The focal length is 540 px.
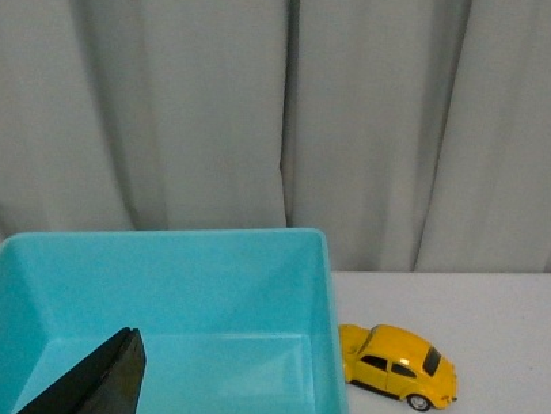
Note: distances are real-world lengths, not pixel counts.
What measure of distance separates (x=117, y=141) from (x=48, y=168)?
62mm

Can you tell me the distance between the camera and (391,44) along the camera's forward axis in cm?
40.5

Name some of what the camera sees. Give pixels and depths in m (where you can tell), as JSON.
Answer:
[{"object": "toy", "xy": [399, 365], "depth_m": 0.380}, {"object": "bin", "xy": [167, 240]}]

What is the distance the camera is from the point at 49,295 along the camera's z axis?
1.423ft

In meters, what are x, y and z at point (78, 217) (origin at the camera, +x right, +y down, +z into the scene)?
(-0.177, 0.010, 0.495)

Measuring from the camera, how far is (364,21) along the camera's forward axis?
0.395 meters

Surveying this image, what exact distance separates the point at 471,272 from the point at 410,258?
0.064 m

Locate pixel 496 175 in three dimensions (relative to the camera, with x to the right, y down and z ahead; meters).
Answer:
(0.191, -0.027, 0.459)

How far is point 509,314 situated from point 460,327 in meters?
0.052

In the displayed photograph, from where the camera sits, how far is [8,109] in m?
0.456

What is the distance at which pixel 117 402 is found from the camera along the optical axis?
0.089 meters

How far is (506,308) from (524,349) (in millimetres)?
52

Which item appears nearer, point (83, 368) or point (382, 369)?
point (83, 368)

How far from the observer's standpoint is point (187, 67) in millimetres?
412

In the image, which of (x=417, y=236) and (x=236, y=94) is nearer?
(x=236, y=94)

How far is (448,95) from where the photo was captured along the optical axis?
440mm

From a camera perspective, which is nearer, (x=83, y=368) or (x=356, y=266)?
(x=83, y=368)

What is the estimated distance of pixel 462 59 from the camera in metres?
0.408
